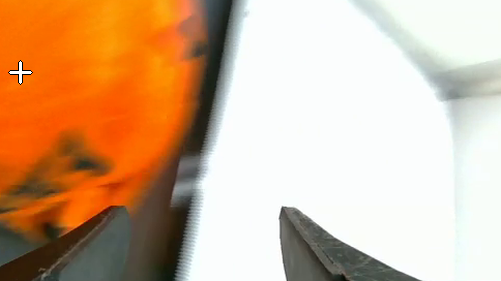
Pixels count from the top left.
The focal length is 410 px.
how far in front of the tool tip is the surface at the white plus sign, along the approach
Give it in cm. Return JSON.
{"answer_cm": 1.6}
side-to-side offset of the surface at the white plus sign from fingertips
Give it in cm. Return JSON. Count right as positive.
{"right_cm": -5.3}
